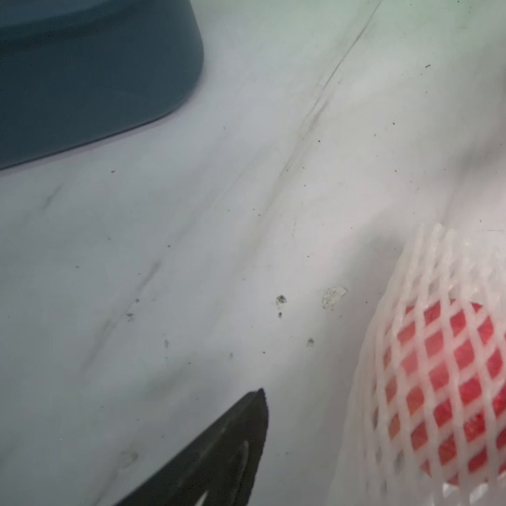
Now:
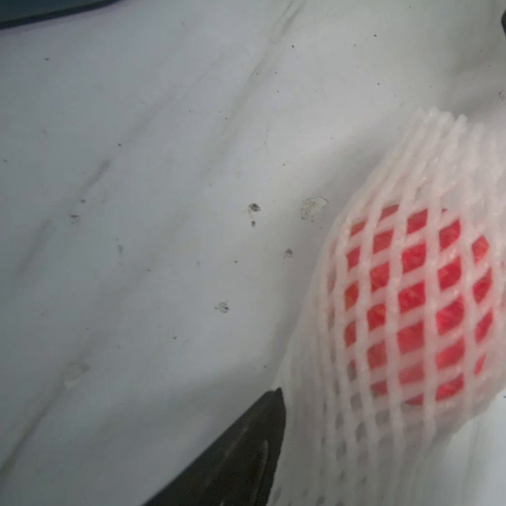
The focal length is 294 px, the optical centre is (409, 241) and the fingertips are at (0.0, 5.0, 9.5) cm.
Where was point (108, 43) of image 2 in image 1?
[162, 152]
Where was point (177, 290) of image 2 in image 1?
[213, 382]
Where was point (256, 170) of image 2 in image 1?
[283, 263]
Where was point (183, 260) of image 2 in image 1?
[218, 352]
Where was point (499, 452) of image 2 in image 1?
out of view
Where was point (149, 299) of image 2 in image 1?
[189, 390]
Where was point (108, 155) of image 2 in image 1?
[159, 256]
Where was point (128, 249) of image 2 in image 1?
[173, 344]
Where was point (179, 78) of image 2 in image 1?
[220, 179]
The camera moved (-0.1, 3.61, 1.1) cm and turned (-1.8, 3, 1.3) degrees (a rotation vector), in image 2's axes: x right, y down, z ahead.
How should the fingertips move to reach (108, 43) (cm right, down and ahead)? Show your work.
Same point in image 1: (162, 152)
Lens distortion: small
Without the rotation = (162, 152) rotated by (1.8, -3, -1.3) degrees = (130, 143)
Shift in y = 143 - 43 = 100 px
Pixels from centre = 143 - 241 = -98 px
Depth = (focal length * move down - pixels from centre * move ahead) / shift = (294 * 3.61 - (-98) * 1.1) / 100 = (1061.34 - (-107.8)) / 100 = 1169.14 / 100 = 11.7 cm
Right of the camera: about -12.1 cm
Down from the camera: about -7.4 cm
From the fingertips = (right, down, depth) - fingertips = (-12.1, -7.4, 11.7) - (0.0, 5.0, 9.5) = (-12.1, -12.4, 2.2) cm
Between the fingers? no
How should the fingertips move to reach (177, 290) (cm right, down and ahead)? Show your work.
Same point in image 1: (213, 382)
Lens distortion: small
Without the rotation = (213, 382) rotated by (1.8, -3, -1.3) degrees = (196, 380)
Shift in y = 380 - 290 = 90 px
Pixels from centre = 380 - 241 = 139 px
Depth = (focal length * move down - pixels from centre * move ahead) / shift = (294 * 3.61 - 139 * 1.1) / 90 = (1061.34 - 152.9) / 90 = 908.44 / 90 = 10.1 cm
Right of the camera = (x - centre x) * depth / focal length = (177 - 409) * 10.1 / 294 = -8.0 cm
Down from the camera = (y - centre y) * depth / focal length = (290 - 241) * 10.1 / 294 = 1.7 cm
From the fingertips = (right, down, depth) - fingertips = (-8.0, 1.7, 10.1) - (0.0, 5.0, 9.5) = (-8.0, -3.3, 0.6) cm
Between the fingers? no
